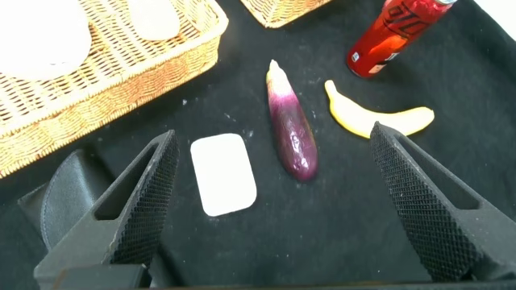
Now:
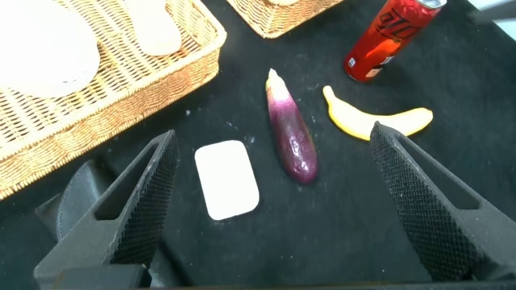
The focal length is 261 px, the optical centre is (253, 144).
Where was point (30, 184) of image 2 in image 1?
[12, 172]
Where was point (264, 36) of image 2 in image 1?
[266, 25]
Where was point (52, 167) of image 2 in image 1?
[37, 155]
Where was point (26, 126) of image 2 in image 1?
[8, 110]
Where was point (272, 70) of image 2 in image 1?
[273, 61]
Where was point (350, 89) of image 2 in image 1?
[352, 84]
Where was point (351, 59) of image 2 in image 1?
[355, 53]
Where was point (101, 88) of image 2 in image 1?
[92, 72]
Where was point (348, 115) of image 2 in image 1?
[350, 112]
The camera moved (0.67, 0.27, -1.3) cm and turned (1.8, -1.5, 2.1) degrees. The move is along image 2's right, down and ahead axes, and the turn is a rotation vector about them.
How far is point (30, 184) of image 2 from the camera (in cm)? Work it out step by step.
Match in image 1: (12, 172)
Lens distortion: small
Without the rotation = (12, 172) rotated by (-1.8, 1.5, -2.1) degrees = (25, 188)
Shift in x = 25 - 30 = -5 px, too small to triangulate
Depth: about 26.4 cm
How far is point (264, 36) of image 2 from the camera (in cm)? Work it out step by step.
Match in image 1: (266, 25)
Lens distortion: small
Without the rotation = (266, 25) rotated by (-1.8, 1.5, -2.1) degrees = (268, 34)
Shift in x = 268 - 264 = 4 px, too small to triangulate
Depth: about 41.6 cm
